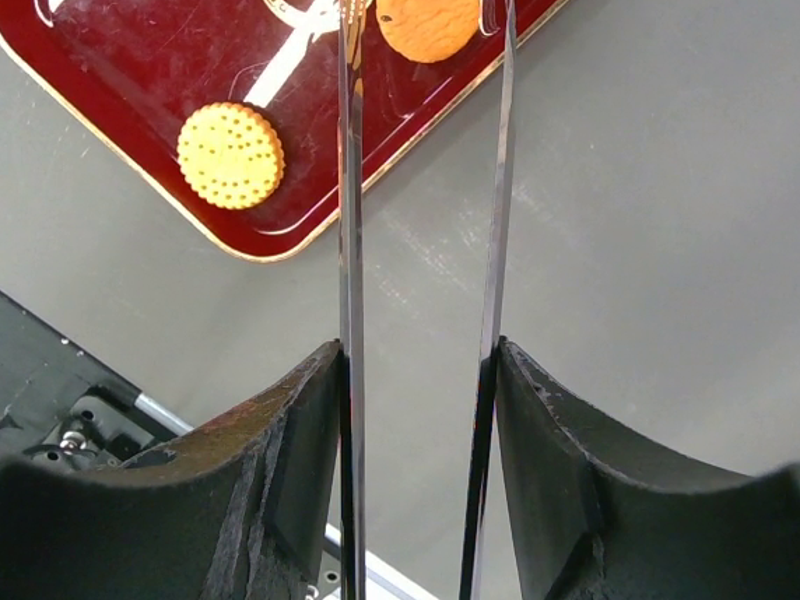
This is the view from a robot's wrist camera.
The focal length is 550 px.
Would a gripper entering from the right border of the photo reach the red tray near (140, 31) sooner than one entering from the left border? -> no
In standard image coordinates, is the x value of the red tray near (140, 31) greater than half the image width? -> no
